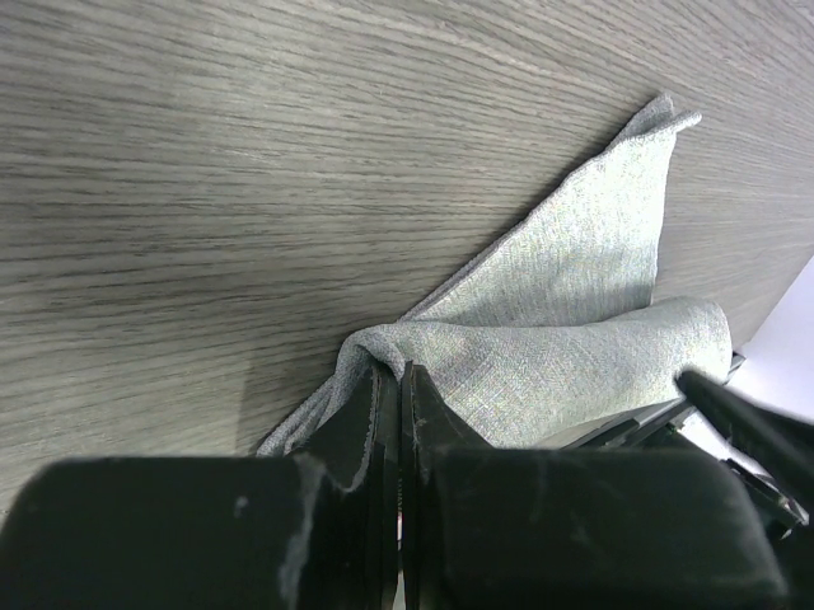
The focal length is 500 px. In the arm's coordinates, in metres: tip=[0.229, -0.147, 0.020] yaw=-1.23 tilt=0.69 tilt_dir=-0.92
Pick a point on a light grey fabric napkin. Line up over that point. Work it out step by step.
Light grey fabric napkin: pixel (543, 339)
Where the gripper would land: (375, 348)
Gap right in the image ≈ 0.063 m
Gap up in the image ≈ -0.019 m
Image right, in the arm's axes = (cos(yaw), sin(yaw)) = (cos(-1.23), sin(-1.23)) = (0.334, -0.942)
Image up, in the arm's axes = (-sin(yaw), cos(yaw)) = (0.942, 0.334)
Move = gap right × image right + gap up × image up = 0.063 × (0.334, -0.942) + (-0.019) × (0.942, 0.334) = (0.003, -0.066) m
New position = tip + move = (0.229, -0.147) + (0.003, -0.066) = (0.232, -0.213) m
Length of the move = √(0.003² + (-0.066)²) = 0.066 m
Lined up before the move (within 0.02 m)? 0.066 ≥ 0.02, so no
